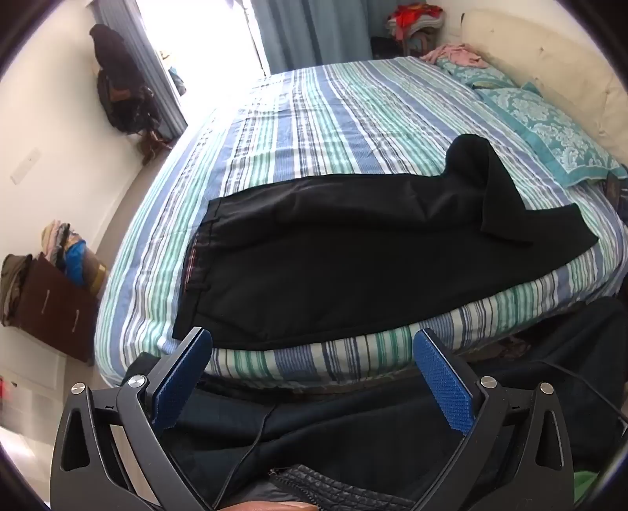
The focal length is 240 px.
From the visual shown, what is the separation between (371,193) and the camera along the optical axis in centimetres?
43.2

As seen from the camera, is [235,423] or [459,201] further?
[459,201]

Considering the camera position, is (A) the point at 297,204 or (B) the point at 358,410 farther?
(A) the point at 297,204

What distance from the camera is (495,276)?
0.295 m

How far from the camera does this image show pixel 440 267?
0.325m

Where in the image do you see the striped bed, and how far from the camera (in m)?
[334,118], 0.707 m

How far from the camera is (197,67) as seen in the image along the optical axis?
204.5 centimetres

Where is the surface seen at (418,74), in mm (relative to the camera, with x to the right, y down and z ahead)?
(615, -1057, 958)

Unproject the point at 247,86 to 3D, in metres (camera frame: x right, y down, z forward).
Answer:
(-0.407, -1.140, 1.238)

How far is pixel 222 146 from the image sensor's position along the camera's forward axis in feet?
2.392

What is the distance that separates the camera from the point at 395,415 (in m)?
0.236

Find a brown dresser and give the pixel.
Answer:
(55,311)

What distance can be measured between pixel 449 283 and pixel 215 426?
0.362 m

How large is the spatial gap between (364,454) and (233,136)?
0.937 m

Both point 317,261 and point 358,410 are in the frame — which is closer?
point 358,410

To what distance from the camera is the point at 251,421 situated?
0.780 ft

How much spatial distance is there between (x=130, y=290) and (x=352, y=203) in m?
0.514

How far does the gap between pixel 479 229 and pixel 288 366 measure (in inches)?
15.24

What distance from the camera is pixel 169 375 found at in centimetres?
7.2
